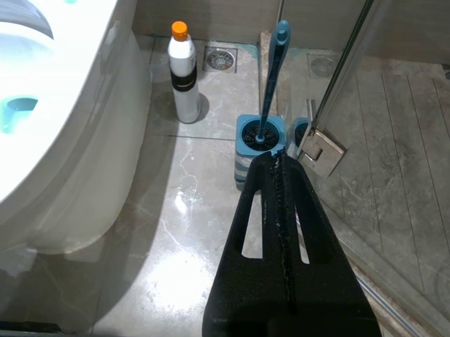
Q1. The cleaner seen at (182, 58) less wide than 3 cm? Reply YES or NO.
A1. NO

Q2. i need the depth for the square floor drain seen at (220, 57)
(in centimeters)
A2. 94.4 cm

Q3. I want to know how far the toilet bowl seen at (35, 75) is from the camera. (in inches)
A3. 21.5 in

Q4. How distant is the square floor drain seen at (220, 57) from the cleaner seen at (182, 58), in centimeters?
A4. 31.6 cm

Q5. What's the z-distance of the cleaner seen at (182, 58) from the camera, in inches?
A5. 25.8 in

